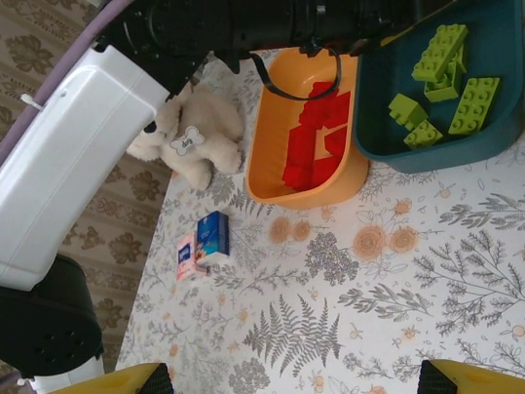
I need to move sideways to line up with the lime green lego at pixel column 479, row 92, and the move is 19.5 cm right.
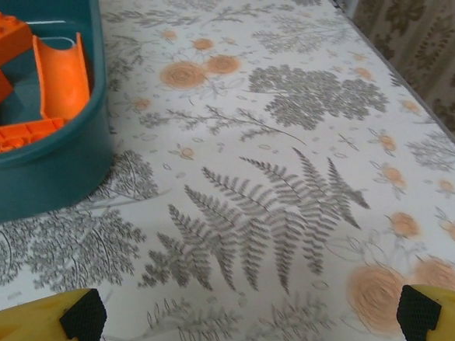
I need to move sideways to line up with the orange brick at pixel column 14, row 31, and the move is 19.7 cm left.
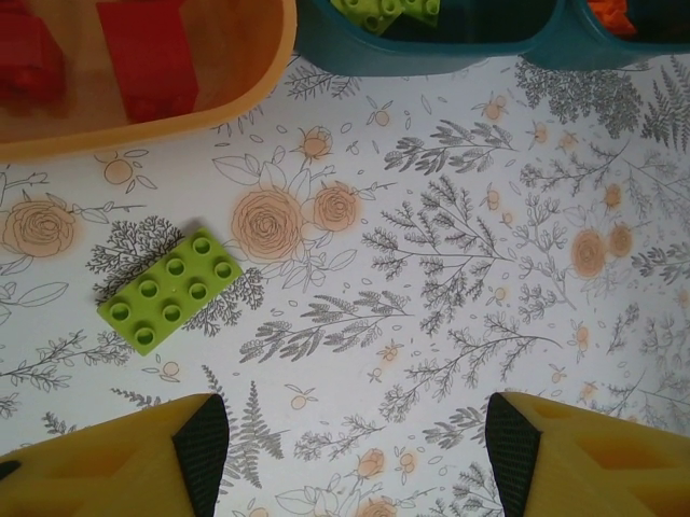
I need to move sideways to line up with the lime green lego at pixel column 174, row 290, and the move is 8.8 cm left.
